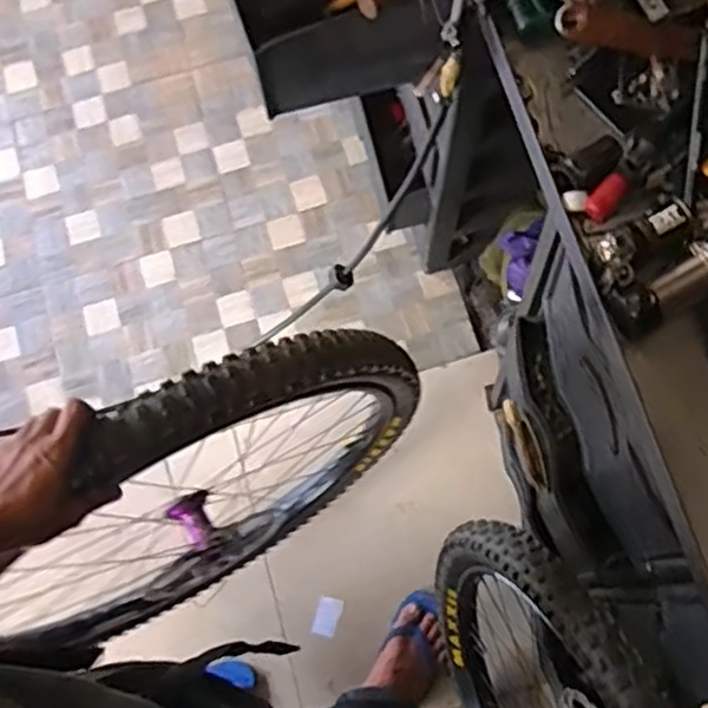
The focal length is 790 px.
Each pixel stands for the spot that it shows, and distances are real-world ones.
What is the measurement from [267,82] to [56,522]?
551 mm

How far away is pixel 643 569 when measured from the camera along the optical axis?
0.80m

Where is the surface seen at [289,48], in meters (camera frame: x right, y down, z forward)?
(-0.069, -0.340, 0.914)

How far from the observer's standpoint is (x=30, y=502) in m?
0.65

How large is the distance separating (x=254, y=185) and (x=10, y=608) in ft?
3.34

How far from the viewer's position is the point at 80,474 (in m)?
0.71

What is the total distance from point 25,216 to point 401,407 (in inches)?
39.58

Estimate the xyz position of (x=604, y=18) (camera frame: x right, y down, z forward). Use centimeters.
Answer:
(21.4, -28.3, 67.3)

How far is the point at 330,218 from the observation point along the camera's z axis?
162.5cm

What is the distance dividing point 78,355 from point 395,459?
656mm

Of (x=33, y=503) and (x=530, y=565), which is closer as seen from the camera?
(x=33, y=503)

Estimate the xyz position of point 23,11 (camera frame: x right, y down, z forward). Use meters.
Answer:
(-0.722, -0.749, 1.834)

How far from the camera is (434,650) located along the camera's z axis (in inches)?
51.31

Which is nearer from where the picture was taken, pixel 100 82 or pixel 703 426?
pixel 703 426

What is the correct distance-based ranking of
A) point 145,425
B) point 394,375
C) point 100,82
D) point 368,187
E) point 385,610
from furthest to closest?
1. point 100,82
2. point 368,187
3. point 385,610
4. point 394,375
5. point 145,425

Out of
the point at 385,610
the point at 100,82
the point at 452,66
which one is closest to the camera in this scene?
the point at 452,66

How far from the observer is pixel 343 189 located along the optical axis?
5.611ft

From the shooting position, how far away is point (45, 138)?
68.59 inches

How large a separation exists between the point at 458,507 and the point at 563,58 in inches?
35.33

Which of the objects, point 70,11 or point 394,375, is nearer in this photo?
point 394,375

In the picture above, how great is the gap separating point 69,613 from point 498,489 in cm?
74.0

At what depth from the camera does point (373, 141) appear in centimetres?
150.2

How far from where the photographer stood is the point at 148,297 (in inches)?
63.83
